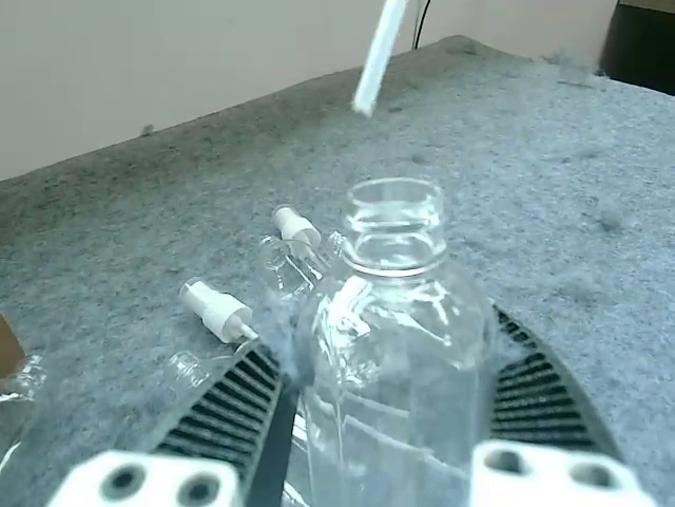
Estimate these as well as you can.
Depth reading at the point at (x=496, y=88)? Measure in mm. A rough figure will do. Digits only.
547
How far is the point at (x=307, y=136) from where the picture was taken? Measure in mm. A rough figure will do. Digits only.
459
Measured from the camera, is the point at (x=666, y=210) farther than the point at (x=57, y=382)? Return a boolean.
true
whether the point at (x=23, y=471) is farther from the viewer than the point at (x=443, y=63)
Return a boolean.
false
